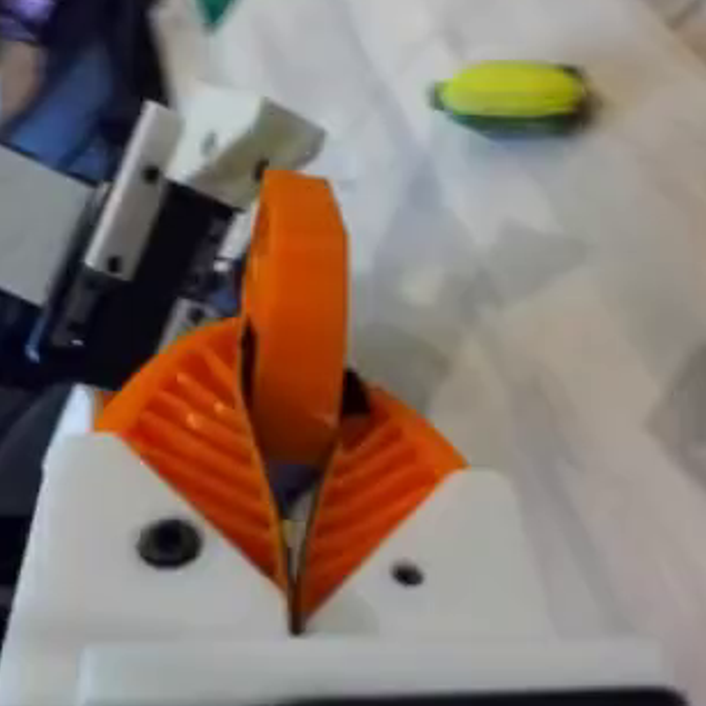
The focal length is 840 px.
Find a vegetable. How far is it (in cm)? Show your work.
Pixel: (513, 95)
Endpoints: (511, 60), (511, 136)
Span in pixels = 136 - 60 = 76 px
True span: about 3.7 cm
Distance = focal length * true span / span in pixels = 840 * 3.7 / 76 = 40.9 cm
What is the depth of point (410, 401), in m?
0.45
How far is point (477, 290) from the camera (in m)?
0.43
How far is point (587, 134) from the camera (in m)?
0.40
